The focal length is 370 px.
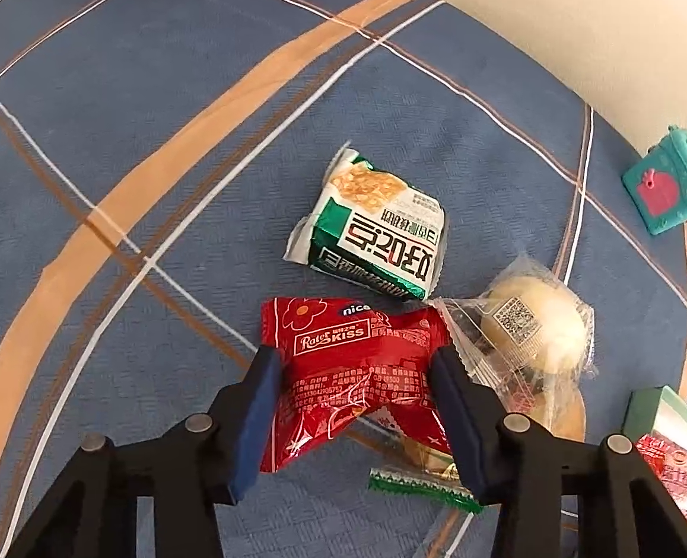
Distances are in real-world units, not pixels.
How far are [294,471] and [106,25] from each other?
325 mm

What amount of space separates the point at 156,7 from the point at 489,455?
1.114 feet

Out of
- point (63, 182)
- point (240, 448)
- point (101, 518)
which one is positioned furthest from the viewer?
point (63, 182)

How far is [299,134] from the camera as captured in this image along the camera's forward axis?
0.625ft

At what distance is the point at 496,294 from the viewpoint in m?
0.14

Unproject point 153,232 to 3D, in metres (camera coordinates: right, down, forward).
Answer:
(-0.090, -0.021, 0.155)

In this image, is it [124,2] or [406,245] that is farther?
[124,2]

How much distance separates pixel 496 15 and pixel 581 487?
0.43 metres

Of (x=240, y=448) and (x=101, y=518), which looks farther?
(x=240, y=448)

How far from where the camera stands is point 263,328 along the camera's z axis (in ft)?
0.43

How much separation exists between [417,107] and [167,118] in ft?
0.52

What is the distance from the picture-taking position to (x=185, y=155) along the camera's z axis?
17.1 centimetres

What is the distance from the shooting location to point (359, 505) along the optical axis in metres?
0.14

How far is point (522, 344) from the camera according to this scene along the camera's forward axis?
0.13 meters

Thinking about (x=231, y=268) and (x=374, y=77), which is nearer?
(x=231, y=268)

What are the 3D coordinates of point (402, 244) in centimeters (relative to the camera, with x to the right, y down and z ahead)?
(2.6, -1.5, 15.8)

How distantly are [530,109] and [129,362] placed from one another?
32.9 centimetres

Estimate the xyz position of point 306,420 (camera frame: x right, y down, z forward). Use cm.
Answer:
(-1.2, 4.5, 10.9)

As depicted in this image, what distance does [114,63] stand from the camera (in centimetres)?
17.7

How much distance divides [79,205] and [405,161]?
0.18m

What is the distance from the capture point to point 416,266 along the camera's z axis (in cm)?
15.5

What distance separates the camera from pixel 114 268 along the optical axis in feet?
0.48

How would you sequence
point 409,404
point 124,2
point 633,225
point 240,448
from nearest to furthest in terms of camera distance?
point 240,448, point 409,404, point 124,2, point 633,225
